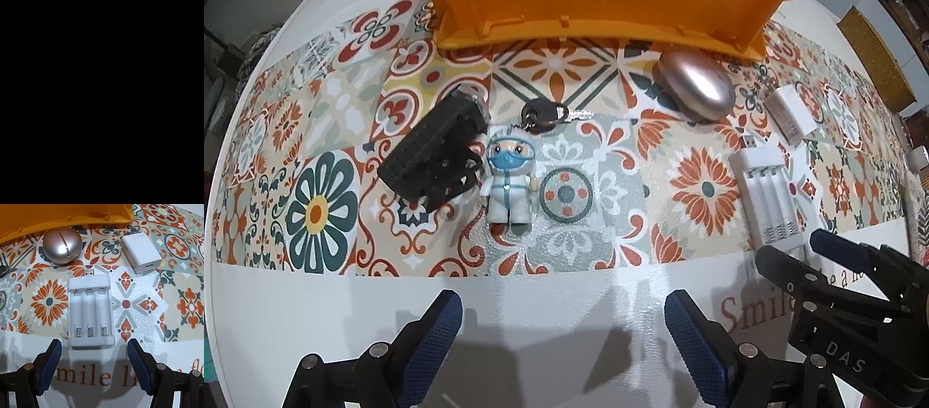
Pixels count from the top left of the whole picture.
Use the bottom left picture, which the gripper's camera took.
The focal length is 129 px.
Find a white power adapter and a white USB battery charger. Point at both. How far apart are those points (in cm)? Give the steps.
White power adapter: at (142, 252), depth ≈ 13.1 cm
White USB battery charger: at (91, 310), depth ≈ 13.7 cm
Difference across the image ≈ 9.0 cm
Depth difference = 13.7 − 13.1 = 0.6 cm
Distance = √(difference across the image² + depth difference²) = √(9.0² + 0.6²) = 9.0 cm
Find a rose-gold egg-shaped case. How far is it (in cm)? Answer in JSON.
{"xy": [62, 246], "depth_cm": 13.7}
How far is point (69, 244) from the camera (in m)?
0.14
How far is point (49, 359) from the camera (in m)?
0.09
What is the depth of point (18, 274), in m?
0.17
